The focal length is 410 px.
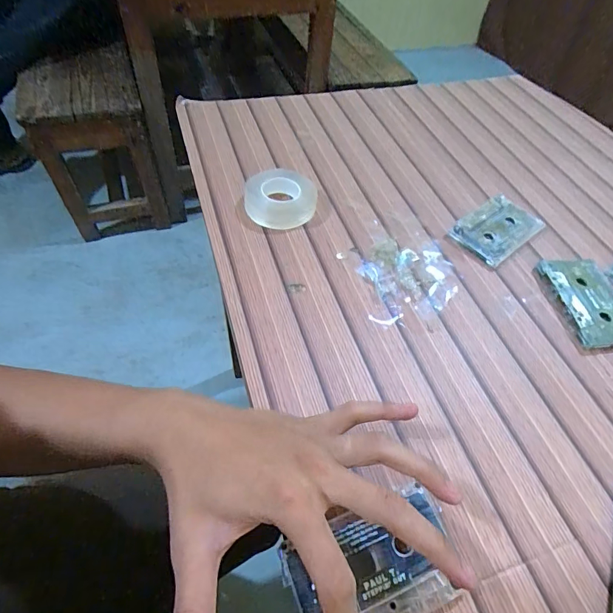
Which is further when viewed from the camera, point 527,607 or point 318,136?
point 318,136

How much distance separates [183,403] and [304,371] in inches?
3.94

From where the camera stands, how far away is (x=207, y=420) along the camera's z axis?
254 millimetres

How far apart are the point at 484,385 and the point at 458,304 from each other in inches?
3.25

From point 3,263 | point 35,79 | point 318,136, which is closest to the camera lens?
point 318,136

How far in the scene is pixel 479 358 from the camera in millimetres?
353

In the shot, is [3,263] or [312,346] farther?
[3,263]

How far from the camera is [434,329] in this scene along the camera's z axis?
36.5cm

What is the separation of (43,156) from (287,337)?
4.276 ft

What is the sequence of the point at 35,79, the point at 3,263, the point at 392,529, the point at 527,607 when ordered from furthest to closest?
the point at 3,263
the point at 35,79
the point at 527,607
the point at 392,529

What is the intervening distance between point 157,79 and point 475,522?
1.12 m

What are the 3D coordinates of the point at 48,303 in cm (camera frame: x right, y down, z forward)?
(-84.8, -0.9, 133.5)

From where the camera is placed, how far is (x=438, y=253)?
42.3 centimetres

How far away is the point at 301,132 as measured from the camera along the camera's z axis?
0.54 meters

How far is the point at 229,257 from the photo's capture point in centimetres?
39.7

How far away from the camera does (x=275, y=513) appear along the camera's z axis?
0.21 metres

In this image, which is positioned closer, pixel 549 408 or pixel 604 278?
pixel 549 408

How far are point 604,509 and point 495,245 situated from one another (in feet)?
0.83

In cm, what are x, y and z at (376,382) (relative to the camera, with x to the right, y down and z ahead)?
(5.7, 6.1, 33.0)

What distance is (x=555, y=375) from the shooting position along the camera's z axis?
347mm

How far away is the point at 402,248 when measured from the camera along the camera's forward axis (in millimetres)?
417

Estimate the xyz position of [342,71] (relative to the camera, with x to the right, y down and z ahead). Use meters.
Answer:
(0.133, -0.865, 1.495)

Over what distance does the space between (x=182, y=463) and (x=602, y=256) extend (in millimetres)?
457
